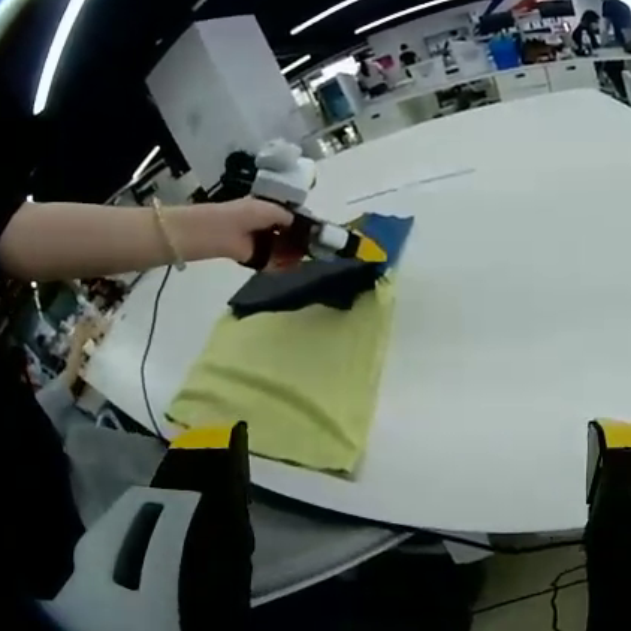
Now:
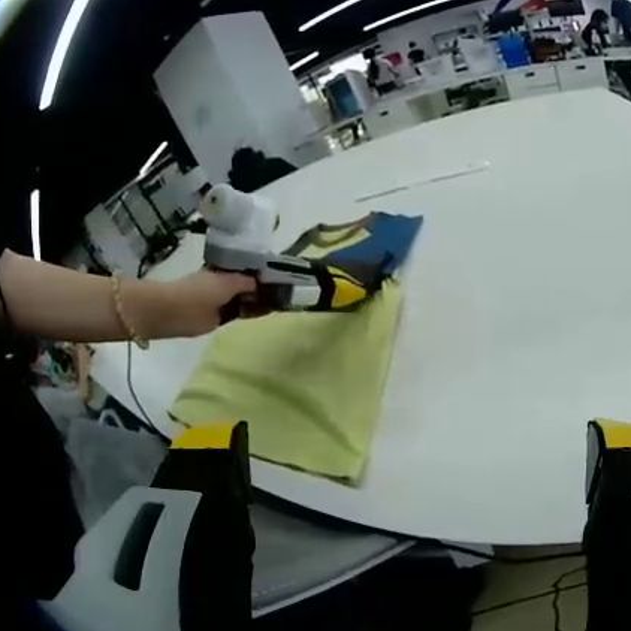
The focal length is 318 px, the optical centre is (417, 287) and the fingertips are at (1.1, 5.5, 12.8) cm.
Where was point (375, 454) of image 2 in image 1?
[371, 447]
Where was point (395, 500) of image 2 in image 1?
[392, 491]
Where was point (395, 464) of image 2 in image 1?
[391, 456]
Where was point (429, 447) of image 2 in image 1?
[424, 439]
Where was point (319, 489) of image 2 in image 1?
[315, 483]
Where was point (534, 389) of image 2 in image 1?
[526, 384]
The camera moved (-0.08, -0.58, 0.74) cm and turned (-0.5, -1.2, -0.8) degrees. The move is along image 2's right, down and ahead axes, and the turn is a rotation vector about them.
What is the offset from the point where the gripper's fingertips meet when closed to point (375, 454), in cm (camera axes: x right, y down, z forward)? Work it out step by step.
Same point in image 1: (371, 447)
Lens distortion: too large to triangulate
Estimated depth ≈ 22.8 cm
Right of the camera ≈ -3.3 cm
Down from the camera ≈ 13.4 cm
Offset = (right, down, depth) - fingertips = (-3.3, 13.4, 22.8) - (1.1, 5.5, 12.8) = (-4.4, 7.9, 10.0) cm
Would the fingertips close on that exact spot? no
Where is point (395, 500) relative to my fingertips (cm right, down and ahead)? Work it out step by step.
Same point in image 1: (392, 491)
Lens distortion: too large to triangulate
Estimated depth ≈ 19.3 cm
Right of the camera ≈ -1.6 cm
Down from the camera ≈ 15.5 cm
Offset = (right, down, depth) - fingertips = (-1.6, 15.5, 19.3) - (1.1, 5.5, 12.8) = (-2.7, 10.0, 6.5) cm
Would the fingertips close on that exact spot? no
